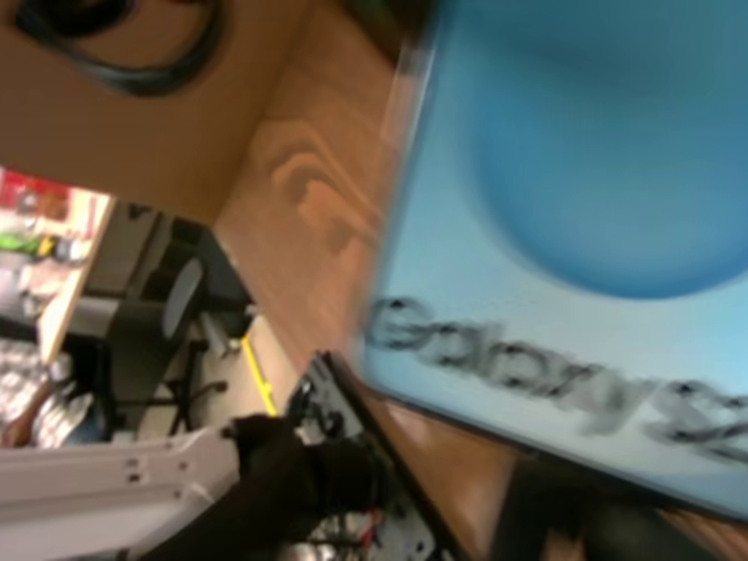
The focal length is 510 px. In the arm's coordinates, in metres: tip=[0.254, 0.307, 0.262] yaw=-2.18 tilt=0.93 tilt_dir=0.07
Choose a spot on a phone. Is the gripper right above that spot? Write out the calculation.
Phone: pixel (663, 186)
Where the gripper would land: (732, 424)
Offset right in the image ≈ 0.046 m (measured in the arm's xy plane; from this camera angle, the point appears left of the landing spot)
Offset up in the image ≈ 0.041 m
Image right, in the arm's axes = (cos(yaw), sin(yaw)) = (cos(-2.18), sin(-2.18)) = (-0.572, -0.820)
Image up, in the arm's axes = (-sin(yaw), cos(yaw)) = (0.820, -0.572)
Move = offset right × image right + offset up × image up = 0.046 × (-0.572, -0.820) + 0.041 × (0.820, -0.572) = (0.007, -0.061) m
Target = tip + move = (0.254, 0.307) + (0.007, -0.061) = (0.261, 0.246) m
Length of the move = √(0.007² + (-0.061)²) = 0.061 m
Lined up (within 0.02 m)? 0.061 ≥ 0.02, so no
